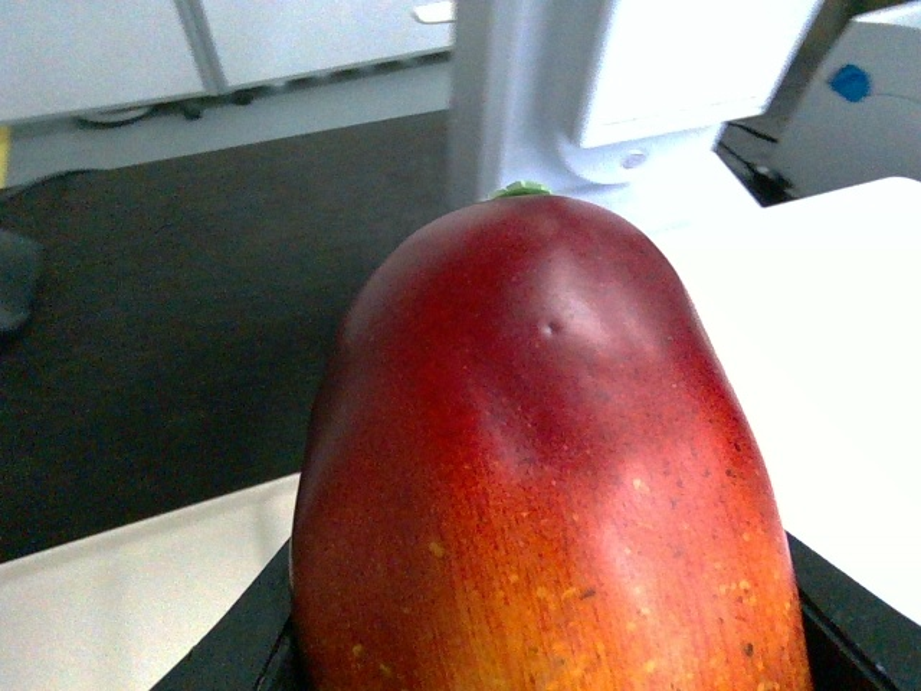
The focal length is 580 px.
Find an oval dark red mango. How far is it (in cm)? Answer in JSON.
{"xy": [538, 510], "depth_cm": 5.9}
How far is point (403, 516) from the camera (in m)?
0.061
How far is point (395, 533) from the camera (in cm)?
6.1
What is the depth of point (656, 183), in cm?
36.4
